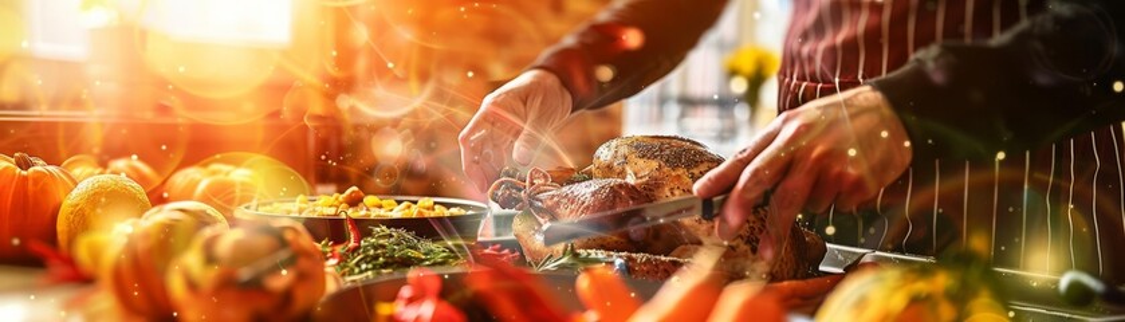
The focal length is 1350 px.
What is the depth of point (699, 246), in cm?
141.0
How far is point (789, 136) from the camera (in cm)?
125.8
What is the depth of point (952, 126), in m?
1.343
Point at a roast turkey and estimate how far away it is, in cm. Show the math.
Pixel: (640, 187)
Edge pixels: (498, 181), (822, 243)
Apparent size = √((822 - 498)² + (243 - 181)²) = 330 px
Actual size ≈ 36.1 cm
Distance from the camera = focal length × actual size / apparent size = 1350 × 36.1 / 330 = 147.7 cm
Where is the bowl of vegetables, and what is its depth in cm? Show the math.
Pixel: (374, 213)
Edge pixels: (235, 211), (482, 219)
Apparent size = √((482 - 235)² + (219 - 211)²) = 247 px
Actual size ≈ 27.3 cm
Distance from the camera = focal length × actual size / apparent size = 1350 × 27.3 / 247 = 149.2 cm
